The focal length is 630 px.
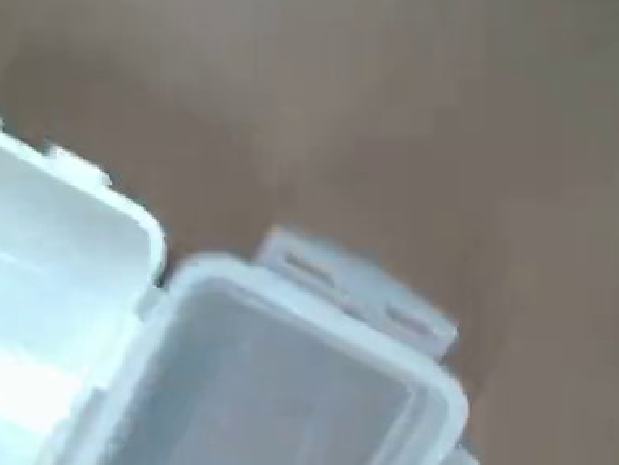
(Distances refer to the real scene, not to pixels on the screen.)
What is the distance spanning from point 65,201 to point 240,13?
0.147 meters

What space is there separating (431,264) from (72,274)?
213mm

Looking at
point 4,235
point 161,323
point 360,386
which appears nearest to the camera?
point 161,323

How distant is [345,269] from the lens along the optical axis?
381 millimetres

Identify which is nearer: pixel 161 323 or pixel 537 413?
pixel 161 323

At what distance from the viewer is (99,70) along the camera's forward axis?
14.33 inches

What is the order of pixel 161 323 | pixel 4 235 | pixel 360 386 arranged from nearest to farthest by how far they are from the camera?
pixel 161 323 < pixel 4 235 < pixel 360 386

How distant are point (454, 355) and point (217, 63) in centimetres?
22.5

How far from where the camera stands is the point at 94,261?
357mm

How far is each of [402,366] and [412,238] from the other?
122 millimetres

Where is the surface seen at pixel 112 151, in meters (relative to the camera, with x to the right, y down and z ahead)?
(-0.115, -0.047, 0.366)

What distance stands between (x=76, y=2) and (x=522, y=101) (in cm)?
26.6

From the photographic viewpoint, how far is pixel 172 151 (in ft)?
1.212

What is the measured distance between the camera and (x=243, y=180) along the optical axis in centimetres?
37.4

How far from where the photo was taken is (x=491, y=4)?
0.385 meters

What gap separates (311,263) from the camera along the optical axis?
0.379 metres

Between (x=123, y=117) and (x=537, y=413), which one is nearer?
(x=123, y=117)

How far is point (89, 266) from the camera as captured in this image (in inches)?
14.04

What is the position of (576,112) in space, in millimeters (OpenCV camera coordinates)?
(159, -71, 391)

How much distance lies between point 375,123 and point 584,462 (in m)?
0.253

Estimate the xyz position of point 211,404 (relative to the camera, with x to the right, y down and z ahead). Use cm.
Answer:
(-6.0, 10.5, 37.4)

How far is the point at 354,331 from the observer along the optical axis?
0.280 meters
